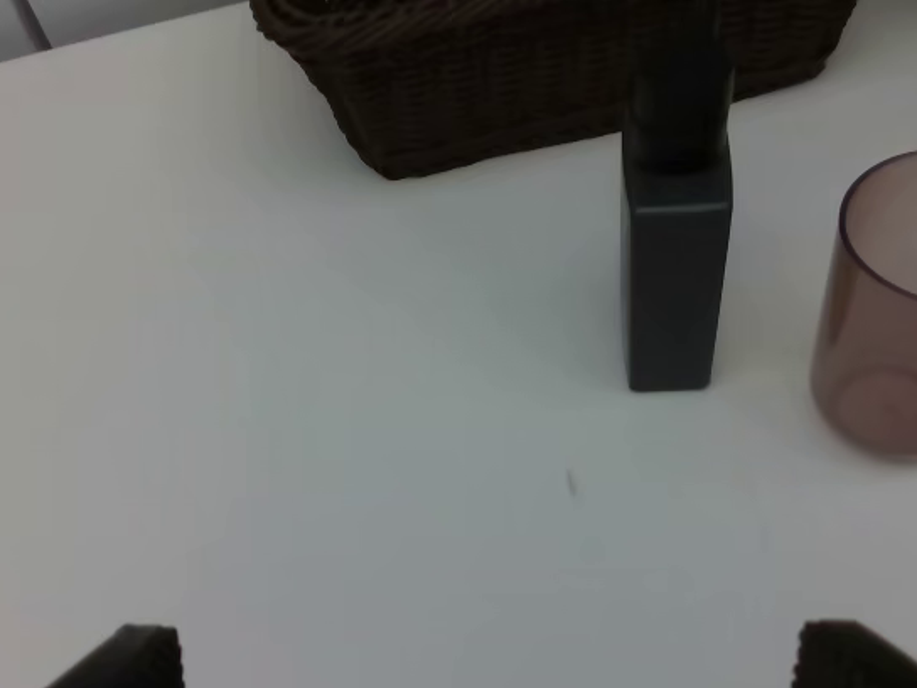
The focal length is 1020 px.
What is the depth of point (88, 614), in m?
0.40
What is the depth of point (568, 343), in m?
0.45
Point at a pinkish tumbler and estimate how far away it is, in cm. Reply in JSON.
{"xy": [907, 309], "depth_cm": 31.6}
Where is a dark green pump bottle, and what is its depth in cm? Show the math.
Location: (680, 250)
Endpoints: (626, 194), (732, 194)
Size in the image = 732 - 626 = 106 px
Actual size ~ 3.5 cm
Depth = focal length * actual size / size in the image = 1020 * 3.5 / 106 = 33.7 cm
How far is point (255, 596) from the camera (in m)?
0.39
